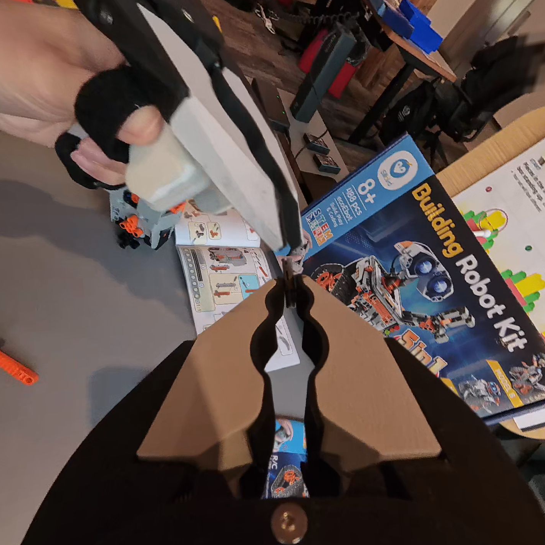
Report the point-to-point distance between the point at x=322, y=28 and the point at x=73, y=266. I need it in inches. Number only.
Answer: 120
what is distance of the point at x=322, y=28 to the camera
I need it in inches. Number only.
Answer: 105
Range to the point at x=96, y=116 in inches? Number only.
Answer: 6
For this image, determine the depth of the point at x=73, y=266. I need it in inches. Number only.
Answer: 14
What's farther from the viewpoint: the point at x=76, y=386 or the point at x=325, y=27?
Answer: point at x=325, y=27
